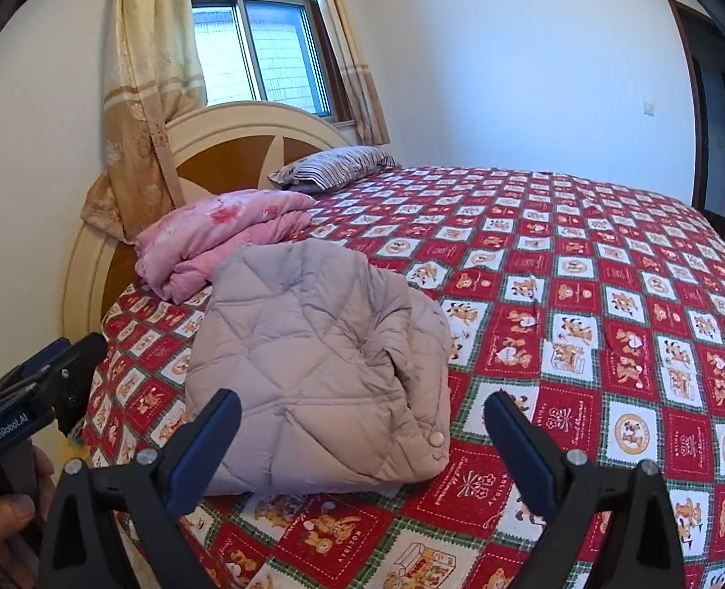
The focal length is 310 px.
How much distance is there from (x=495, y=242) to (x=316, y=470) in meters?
0.58

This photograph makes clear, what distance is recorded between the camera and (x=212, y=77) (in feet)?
3.58

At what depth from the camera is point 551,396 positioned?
0.924 feet

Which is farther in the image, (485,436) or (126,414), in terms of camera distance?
(126,414)

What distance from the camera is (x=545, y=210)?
2.408 feet

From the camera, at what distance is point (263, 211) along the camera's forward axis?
0.81 metres

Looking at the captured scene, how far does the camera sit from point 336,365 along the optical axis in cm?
25.4

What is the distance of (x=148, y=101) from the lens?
0.74 m

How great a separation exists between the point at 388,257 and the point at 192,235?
0.49 m

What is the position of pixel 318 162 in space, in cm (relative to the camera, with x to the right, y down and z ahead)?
(-19.6, -59.9, 127.9)

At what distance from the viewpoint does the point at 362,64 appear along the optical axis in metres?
1.60

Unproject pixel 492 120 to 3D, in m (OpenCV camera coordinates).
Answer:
(0.913, -1.232, 1.755)

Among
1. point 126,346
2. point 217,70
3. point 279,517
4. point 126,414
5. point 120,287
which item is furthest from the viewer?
point 217,70

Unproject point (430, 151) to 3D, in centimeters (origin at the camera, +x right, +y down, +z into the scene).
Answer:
(52.3, -109.5, 211.6)

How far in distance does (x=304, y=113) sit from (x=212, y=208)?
0.99 meters

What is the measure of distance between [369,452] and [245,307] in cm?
22.4

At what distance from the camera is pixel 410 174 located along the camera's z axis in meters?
1.35

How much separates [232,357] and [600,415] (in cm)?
40.2

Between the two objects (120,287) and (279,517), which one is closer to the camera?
(279,517)

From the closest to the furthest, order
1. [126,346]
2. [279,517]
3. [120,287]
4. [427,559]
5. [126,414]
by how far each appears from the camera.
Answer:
[427,559], [279,517], [126,414], [126,346], [120,287]

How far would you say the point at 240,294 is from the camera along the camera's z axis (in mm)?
356

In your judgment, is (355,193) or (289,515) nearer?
(289,515)

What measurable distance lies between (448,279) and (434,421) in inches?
12.95
